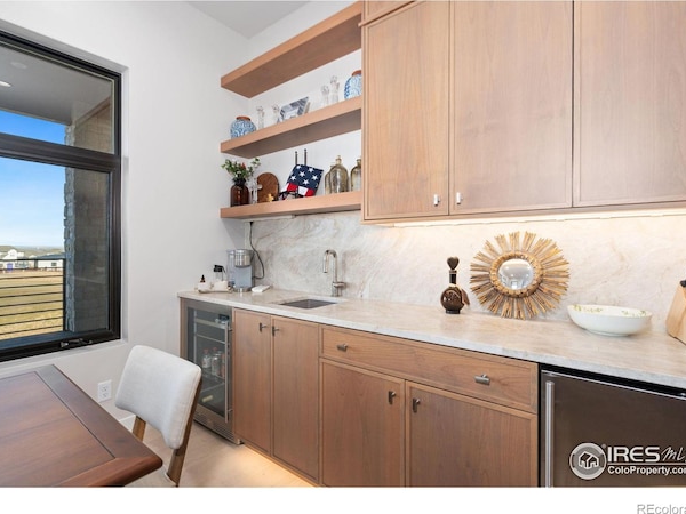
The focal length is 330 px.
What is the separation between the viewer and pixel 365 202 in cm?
188

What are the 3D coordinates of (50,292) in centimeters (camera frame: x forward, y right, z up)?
(209, -183, -23)

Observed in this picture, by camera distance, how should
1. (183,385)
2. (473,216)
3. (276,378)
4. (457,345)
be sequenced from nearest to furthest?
(183,385) → (457,345) → (473,216) → (276,378)

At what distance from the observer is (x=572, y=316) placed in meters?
1.37

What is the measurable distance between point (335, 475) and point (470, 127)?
1.77m

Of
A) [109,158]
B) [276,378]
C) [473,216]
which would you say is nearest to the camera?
[473,216]

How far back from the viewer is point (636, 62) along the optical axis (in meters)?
1.18

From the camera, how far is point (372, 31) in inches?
73.5

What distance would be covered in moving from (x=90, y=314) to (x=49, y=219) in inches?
25.8

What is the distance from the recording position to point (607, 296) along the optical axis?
58.8 inches

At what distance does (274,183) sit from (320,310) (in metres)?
1.43

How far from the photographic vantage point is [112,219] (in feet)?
7.53

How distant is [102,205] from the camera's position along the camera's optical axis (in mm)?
2281

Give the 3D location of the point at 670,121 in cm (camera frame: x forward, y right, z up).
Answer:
(113, 112, 46)

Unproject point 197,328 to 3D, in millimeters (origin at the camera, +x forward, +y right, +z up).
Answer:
(2471, -1084, -531)

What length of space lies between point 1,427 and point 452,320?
5.26 feet

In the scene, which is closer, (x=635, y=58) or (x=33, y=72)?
(x=635, y=58)

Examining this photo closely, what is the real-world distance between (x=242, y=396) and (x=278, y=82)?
8.06 feet

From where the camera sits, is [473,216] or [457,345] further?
[473,216]

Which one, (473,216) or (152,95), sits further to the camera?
(152,95)

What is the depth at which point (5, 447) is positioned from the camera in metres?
0.78

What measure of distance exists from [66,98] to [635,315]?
10.7 feet

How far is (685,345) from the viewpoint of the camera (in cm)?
116
